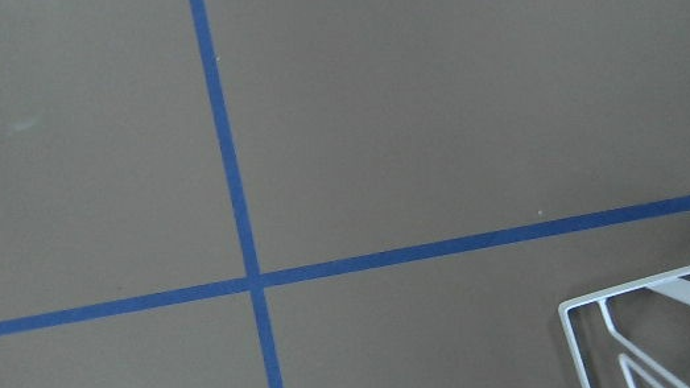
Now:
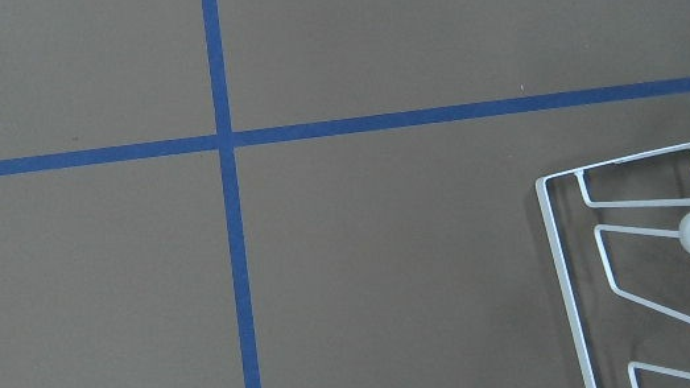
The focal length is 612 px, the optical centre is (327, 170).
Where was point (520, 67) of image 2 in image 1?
[538, 193]
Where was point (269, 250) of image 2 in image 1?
[305, 383]
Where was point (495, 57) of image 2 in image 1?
[512, 184]
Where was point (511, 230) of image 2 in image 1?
[536, 355]
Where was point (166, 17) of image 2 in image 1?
[192, 168]
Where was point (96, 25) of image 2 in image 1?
[128, 180]
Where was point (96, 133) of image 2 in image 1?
[138, 283]
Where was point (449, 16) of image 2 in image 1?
[464, 146]
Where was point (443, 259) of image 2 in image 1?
[471, 385]
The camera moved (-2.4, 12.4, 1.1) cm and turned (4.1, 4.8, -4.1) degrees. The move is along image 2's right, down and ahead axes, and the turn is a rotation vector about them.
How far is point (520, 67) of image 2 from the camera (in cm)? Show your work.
Match in image 1: (538, 193)
Lens distortion: small
With the camera's turn undone = (538, 193) rotated by (-4.1, -4.8, 4.1) degrees = (480, 249)
Disparity in y = 249 - 67 = 182 px
Pixels from centre = 249 - 170 = 79 px
Depth = (focal length × move down - pixels from centre × move ahead) / disparity = (612 × 12.4 - 79 × 1.1) / 182 = (7588.8 - 86.9) / 182 = 7501.9 / 182 = 41.2 cm
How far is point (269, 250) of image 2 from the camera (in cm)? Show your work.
Match in image 1: (305, 383)
Lens distortion: small
With the camera's turn undone = (305, 383) rotated by (-4.1, -4.8, 4.1) degrees = (235, 431)
Disparity in y = 431 - 250 = 181 px
Pixels from centre = 431 - 170 = 261 px
Depth = (focal length × move down - pixels from centre × move ahead) / disparity = (612 × 12.4 - 261 × 1.1) / 181 = (7588.8 - 287.1) / 181 = 7301.7 / 181 = 40.3 cm
